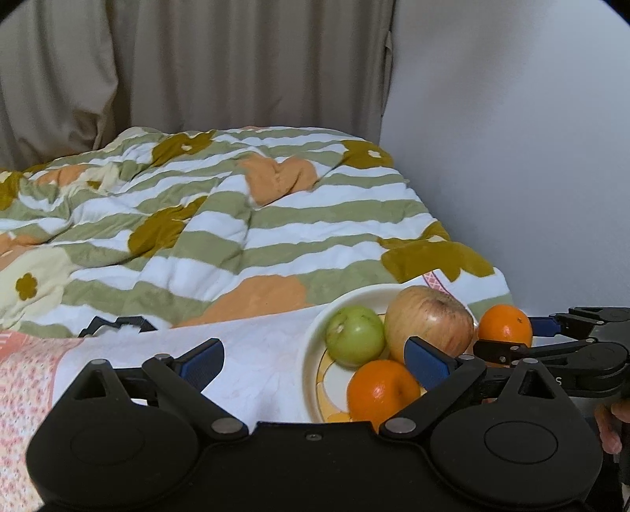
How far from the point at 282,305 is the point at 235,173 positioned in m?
0.427

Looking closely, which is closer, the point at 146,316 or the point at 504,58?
the point at 146,316

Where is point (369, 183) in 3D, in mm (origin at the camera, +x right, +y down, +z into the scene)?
(159, -263, 809)

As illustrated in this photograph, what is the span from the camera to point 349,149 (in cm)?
94.4

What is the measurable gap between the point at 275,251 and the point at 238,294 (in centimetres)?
15.6

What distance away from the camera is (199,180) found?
74.2cm

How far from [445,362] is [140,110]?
1335mm

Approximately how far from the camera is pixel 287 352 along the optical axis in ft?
0.881

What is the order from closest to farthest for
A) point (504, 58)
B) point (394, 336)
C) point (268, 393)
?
point (394, 336) → point (268, 393) → point (504, 58)

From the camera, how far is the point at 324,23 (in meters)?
0.870

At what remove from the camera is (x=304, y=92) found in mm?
1114

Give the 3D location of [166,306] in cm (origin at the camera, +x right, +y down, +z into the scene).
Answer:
(-25.5, 5.4, 46.3)

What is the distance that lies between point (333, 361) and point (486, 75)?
839mm

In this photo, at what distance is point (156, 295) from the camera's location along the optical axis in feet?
1.502

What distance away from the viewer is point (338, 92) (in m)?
1.147

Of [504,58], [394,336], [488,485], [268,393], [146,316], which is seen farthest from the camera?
[504,58]

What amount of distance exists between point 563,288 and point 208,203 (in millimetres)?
863

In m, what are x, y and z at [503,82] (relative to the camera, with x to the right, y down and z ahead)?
(0.496, -0.506, 0.529)

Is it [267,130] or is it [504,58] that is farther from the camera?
[267,130]

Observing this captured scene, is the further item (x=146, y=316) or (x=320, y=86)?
(x=320, y=86)

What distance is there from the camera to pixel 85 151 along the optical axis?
2.937 ft

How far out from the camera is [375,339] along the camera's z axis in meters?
0.235

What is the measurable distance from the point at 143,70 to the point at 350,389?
1.261 m
